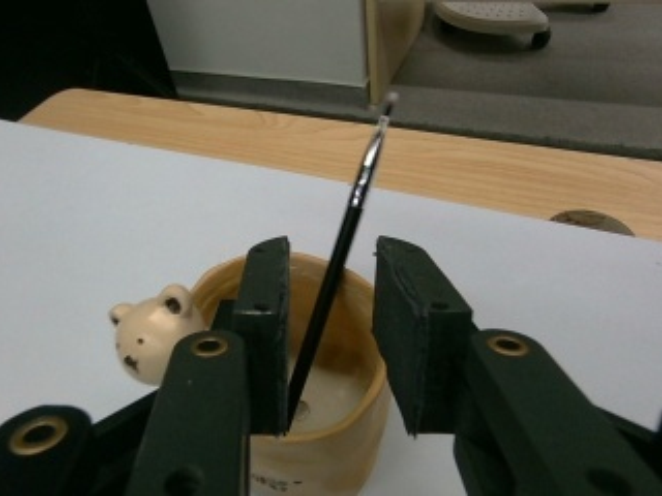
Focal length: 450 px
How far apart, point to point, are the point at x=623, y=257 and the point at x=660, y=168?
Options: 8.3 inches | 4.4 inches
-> 4.4 inches
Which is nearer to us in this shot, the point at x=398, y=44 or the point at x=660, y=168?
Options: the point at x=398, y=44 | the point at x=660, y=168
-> the point at x=660, y=168
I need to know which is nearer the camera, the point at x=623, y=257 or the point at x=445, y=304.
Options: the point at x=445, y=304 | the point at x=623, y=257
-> the point at x=445, y=304
